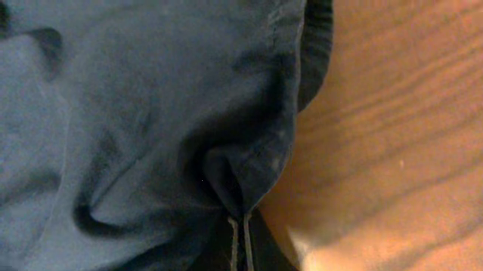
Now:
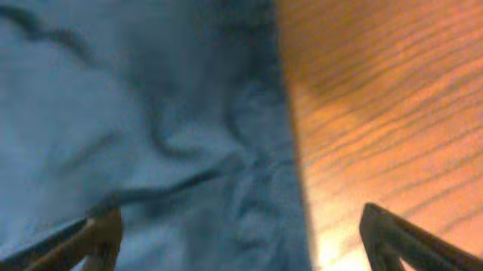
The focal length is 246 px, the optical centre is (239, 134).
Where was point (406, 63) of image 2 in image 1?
out of view
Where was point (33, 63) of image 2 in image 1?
out of view
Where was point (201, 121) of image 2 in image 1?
[277, 13]
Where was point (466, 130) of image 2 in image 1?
out of view
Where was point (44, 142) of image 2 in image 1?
[36, 46]
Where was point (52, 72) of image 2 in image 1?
out of view
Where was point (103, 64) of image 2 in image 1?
out of view
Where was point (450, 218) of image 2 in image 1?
out of view
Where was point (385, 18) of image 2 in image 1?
out of view
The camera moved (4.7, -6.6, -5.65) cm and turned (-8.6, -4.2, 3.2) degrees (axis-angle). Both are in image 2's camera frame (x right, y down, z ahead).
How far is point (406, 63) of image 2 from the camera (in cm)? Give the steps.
Same point in image 1: out of view, so can't triangulate
Estimated depth: about 13.3 cm
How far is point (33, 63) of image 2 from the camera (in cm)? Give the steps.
Same point in image 1: out of view, so can't triangulate
Estimated depth: about 17.6 cm
